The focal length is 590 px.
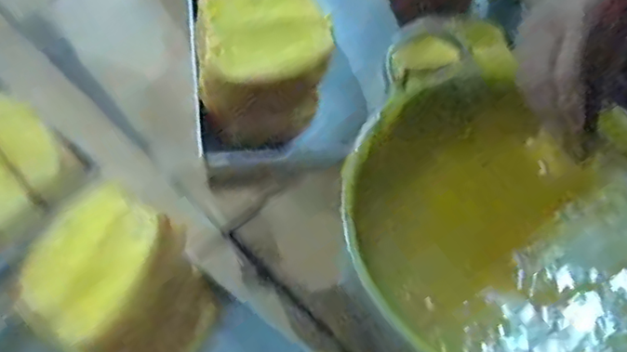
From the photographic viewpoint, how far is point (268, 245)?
2.136ft

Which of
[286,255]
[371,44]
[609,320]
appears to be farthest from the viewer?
[371,44]

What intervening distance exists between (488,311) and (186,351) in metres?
0.277

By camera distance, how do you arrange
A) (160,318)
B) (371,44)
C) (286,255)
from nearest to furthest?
(160,318) → (286,255) → (371,44)

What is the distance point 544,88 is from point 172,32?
1.648 ft

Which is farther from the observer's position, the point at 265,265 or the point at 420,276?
the point at 265,265

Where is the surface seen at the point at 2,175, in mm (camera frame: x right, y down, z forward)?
(-307, -1, 559)

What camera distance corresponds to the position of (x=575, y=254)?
1.681 feet

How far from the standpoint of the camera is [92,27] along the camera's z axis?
31.61 inches

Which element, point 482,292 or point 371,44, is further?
point 371,44

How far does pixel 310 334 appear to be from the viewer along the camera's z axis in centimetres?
61.1

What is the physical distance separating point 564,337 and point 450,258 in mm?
103

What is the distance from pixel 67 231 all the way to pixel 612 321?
453 mm

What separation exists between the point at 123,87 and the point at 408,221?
451 mm

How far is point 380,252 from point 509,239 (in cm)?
11.8

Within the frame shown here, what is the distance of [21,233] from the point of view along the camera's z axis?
1.744 feet

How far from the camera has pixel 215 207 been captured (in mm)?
665

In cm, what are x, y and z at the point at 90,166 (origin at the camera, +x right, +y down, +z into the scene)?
(-23.9, -1.0, 61.6)

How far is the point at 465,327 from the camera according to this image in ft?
1.538

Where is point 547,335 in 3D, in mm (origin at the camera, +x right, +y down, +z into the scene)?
(181, 126, 471)

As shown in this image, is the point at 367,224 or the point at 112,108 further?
the point at 112,108

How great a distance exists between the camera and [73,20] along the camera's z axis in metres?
0.807

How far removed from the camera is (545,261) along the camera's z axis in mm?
505
